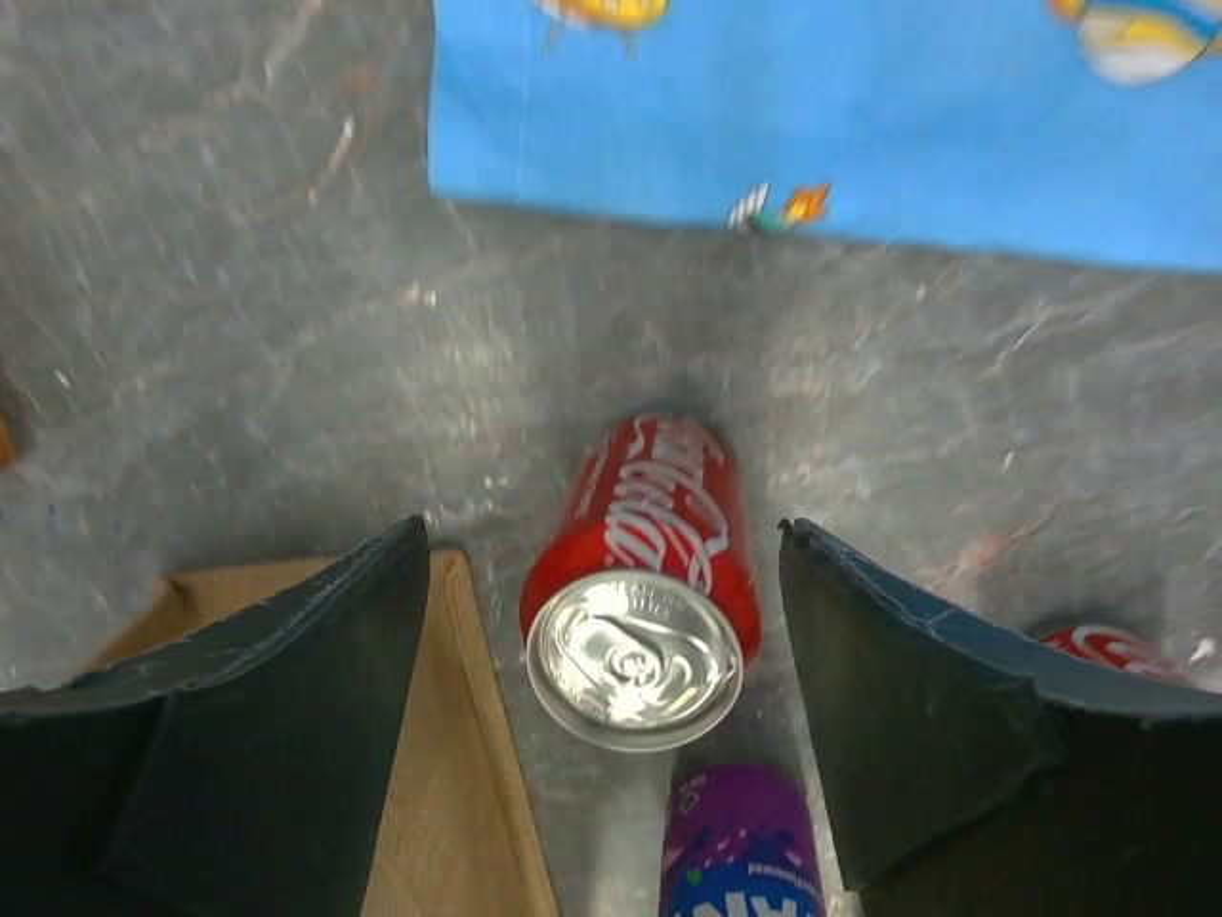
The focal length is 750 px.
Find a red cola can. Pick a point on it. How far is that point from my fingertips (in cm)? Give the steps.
Where the fingertips would meet: pixel (601, 545), depth ≈ 14.9 cm
Red cola can: pixel (638, 597), depth ≈ 18.0 cm
Ahead = object depth − fingertip depth = 18.0 − 14.9 = 3.1 cm
Right of the fingertips ≈ 0.9 cm
Down from the fingertips ≈ 1.6 cm
Straight-line distance = √(ahead² + right² + down²) = √(3.1² + 0.9² + 1.6²) = 3.6 cm
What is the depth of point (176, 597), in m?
0.33
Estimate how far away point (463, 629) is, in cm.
32.3
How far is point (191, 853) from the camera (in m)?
0.07
